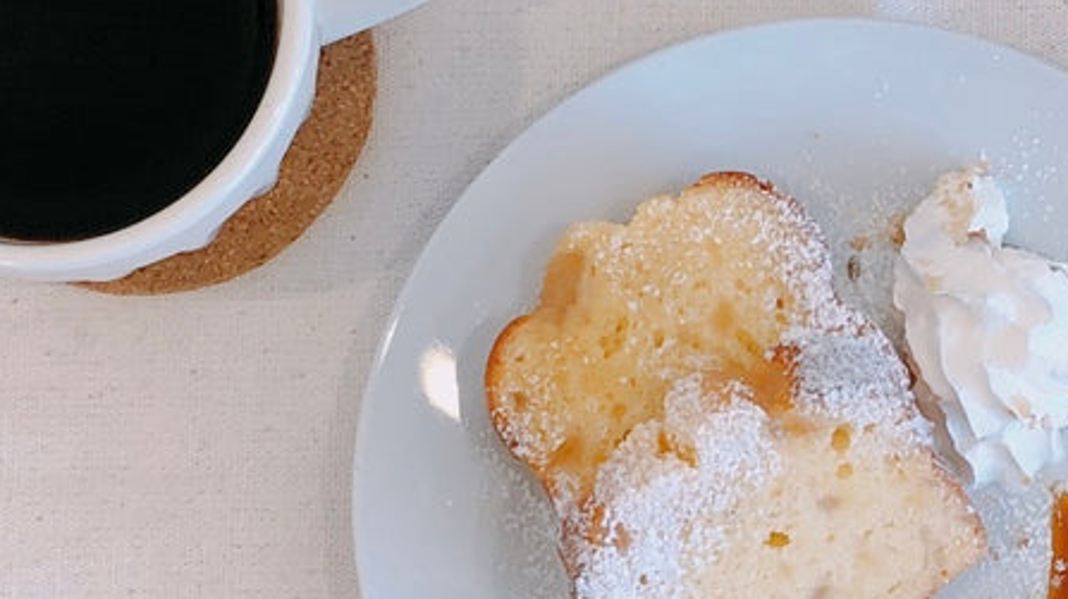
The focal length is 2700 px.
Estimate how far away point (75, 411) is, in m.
0.508
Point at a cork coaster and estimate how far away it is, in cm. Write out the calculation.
Pixel: (287, 189)
Opposite edges: (182, 289), (373, 65)
Apparent span = √((373 - 182)² + (289 - 65)²) = 294 px
Physical span ≈ 5.5 cm
Distance from the camera = focal length × physical span / apparent span = 2700 × 5.5 / 294 = 50.5 cm
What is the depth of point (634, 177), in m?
0.495
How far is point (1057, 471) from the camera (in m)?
0.498
